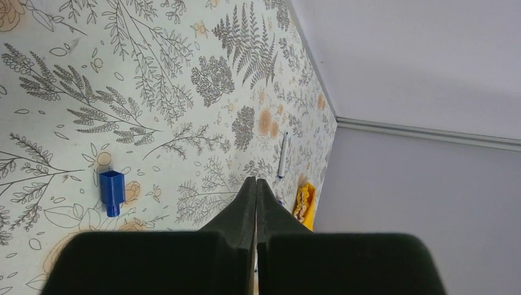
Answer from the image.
<question>Quick question, how long is the loose blue pen cap at (112, 192)? Roughly is fine. Say it as you would aloud.</question>
<answer>Three centimetres</answer>
<question>Quick one: depth of the loose blue pen cap at (112, 192)? Roughly is fine. Say it as you would aloud.</question>
<answer>Nineteen centimetres</answer>
